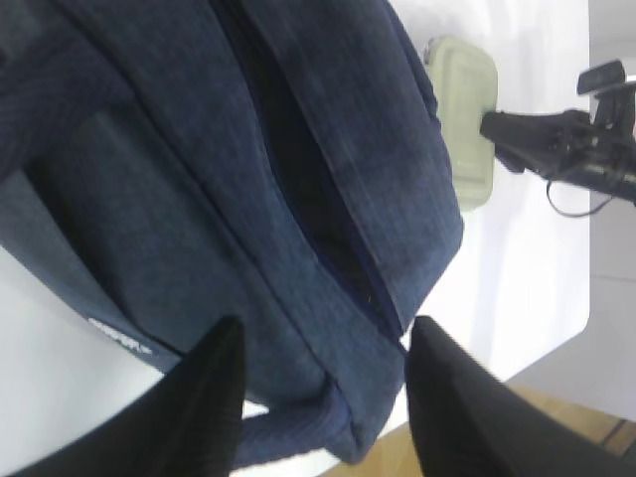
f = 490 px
**What's the camera depth reading for the surface at <444, 353>?
A. 4 inches
B. 2 inches**
A.

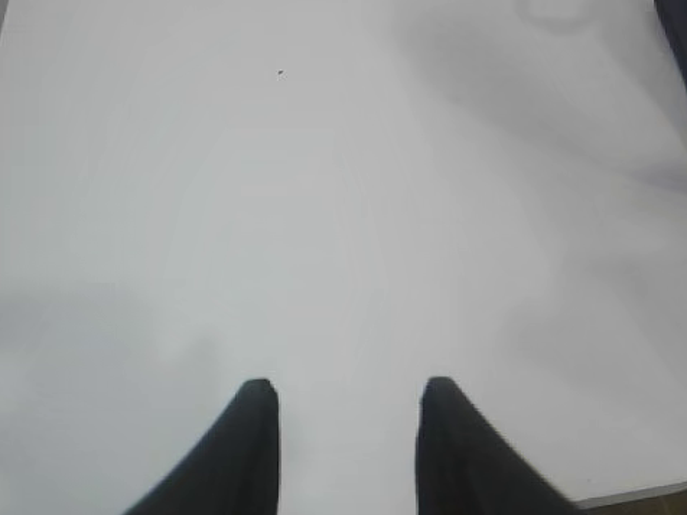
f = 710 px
**What's the camera depth reading for the surface at <464, 341>?
A. 67 inches
B. 32 inches
C. 7 inches
D. 15 inches**
D.

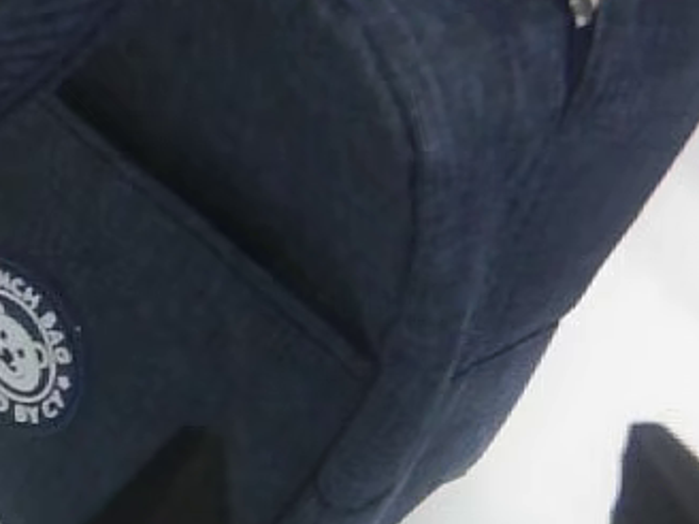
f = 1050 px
**What's the camera depth reading for the surface at <395, 375>?
A. 3 inches
B. 6 inches**
B.

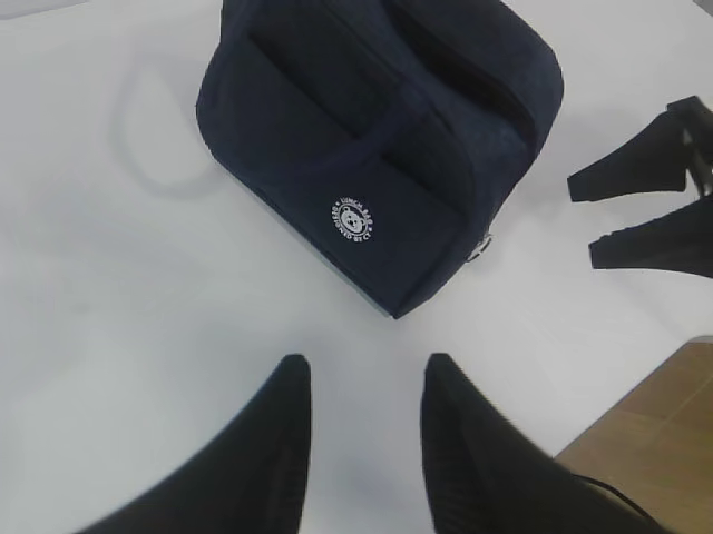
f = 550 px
**What's the camera depth reading for the surface at <374, 248>?
A. 13 inches
B. 27 inches
C. 57 inches**
A.

